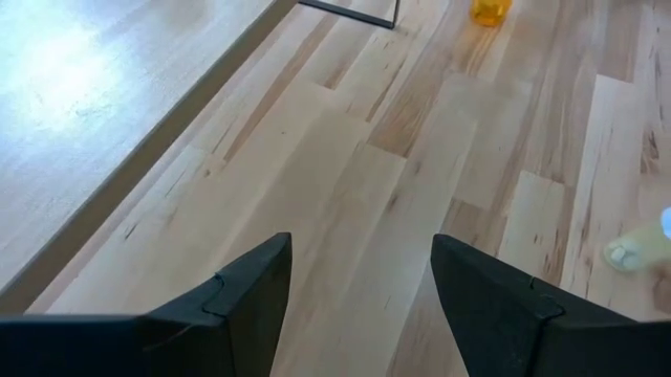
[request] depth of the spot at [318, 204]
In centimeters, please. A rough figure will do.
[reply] 27 centimeters.
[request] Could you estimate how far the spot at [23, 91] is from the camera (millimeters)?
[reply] 128 millimeters.
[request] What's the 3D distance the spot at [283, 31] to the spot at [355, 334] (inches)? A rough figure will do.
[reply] 12 inches.
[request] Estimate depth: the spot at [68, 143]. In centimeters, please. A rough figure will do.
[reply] 12 centimeters.
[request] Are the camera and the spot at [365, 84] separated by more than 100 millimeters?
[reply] Yes.
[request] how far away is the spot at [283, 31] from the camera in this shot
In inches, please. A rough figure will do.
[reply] 14 inches.
